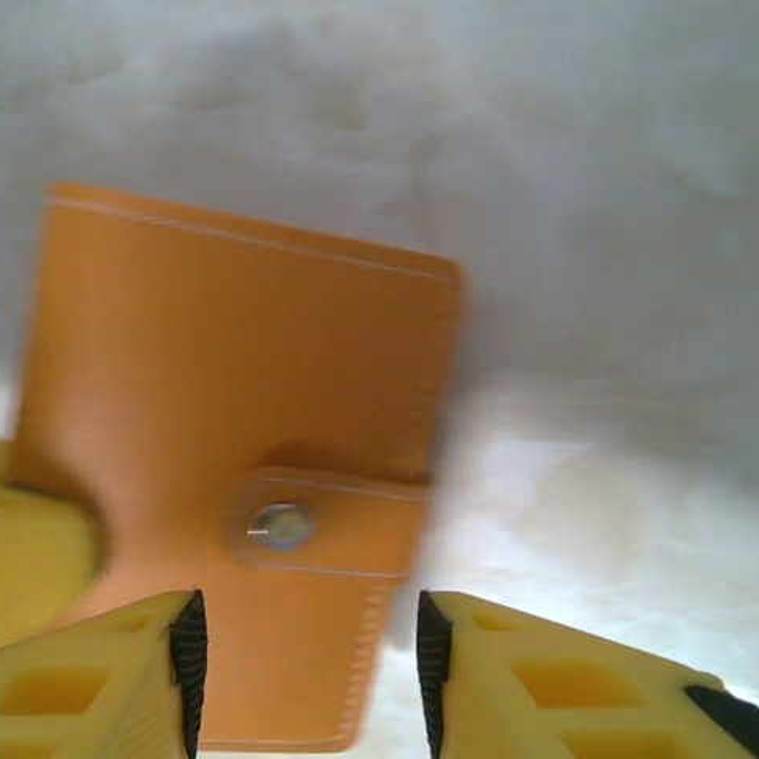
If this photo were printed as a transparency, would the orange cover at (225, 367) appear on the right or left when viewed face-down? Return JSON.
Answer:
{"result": "right"}
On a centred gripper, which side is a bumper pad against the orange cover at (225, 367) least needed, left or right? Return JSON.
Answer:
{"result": "right"}
